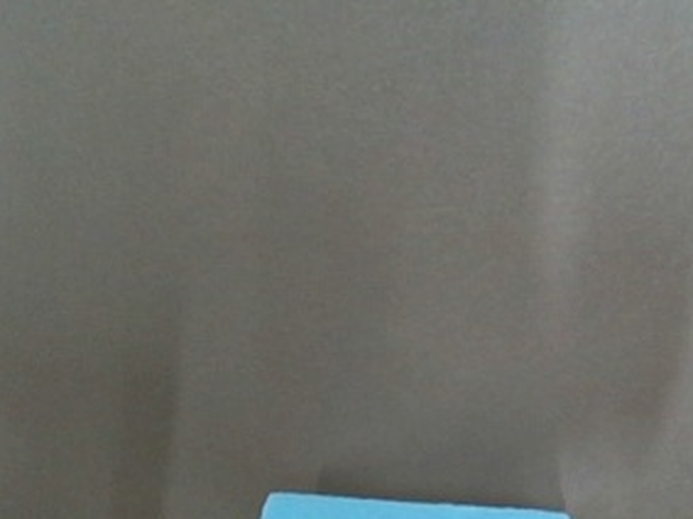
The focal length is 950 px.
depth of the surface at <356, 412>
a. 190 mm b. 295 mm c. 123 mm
a
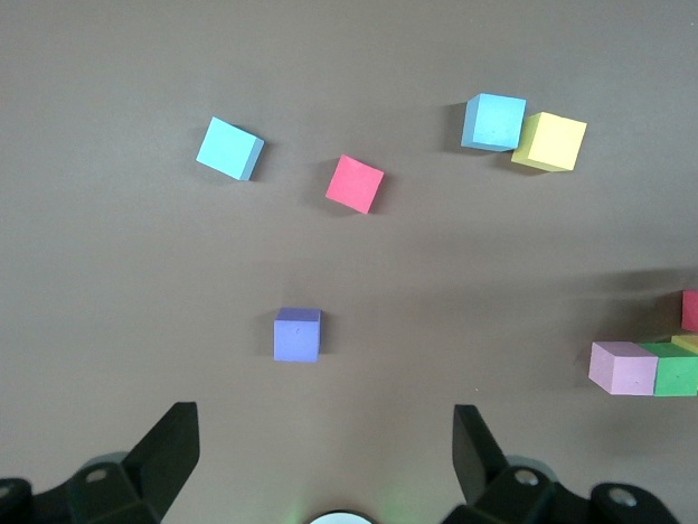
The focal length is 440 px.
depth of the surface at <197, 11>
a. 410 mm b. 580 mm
b
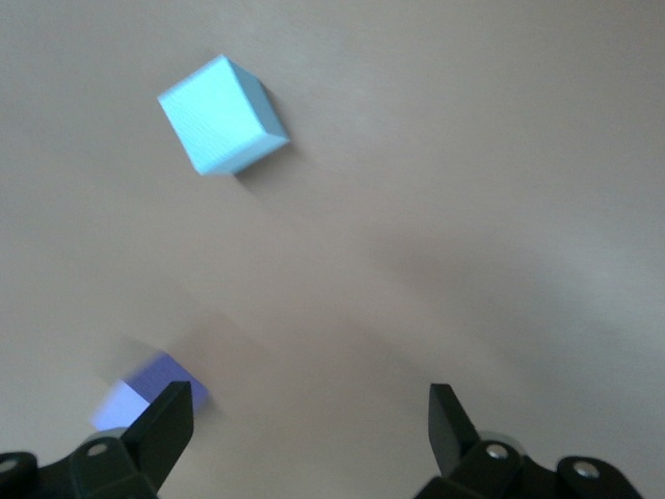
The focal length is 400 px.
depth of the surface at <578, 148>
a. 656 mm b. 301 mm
b
